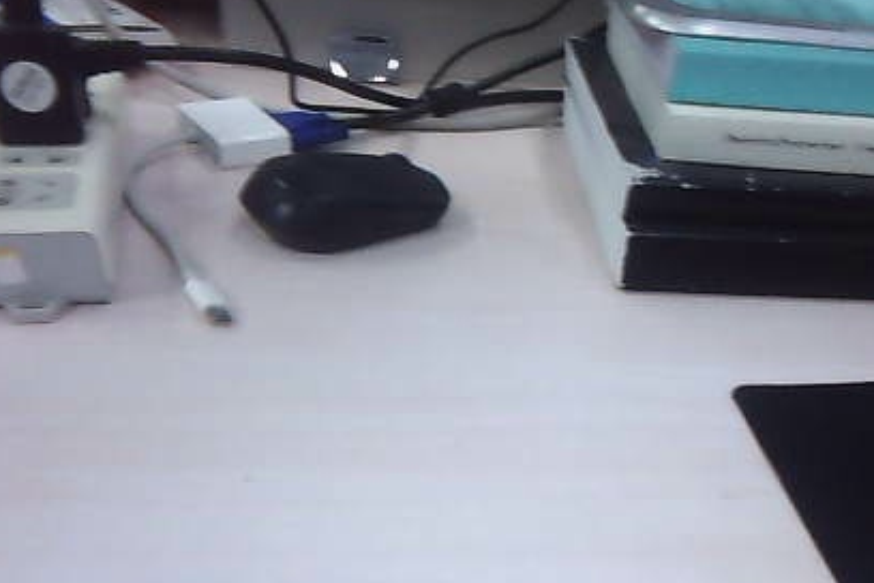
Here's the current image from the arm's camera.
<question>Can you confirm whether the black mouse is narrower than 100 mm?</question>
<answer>Yep.</answer>
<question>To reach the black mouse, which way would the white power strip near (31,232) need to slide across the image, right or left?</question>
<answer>right</answer>
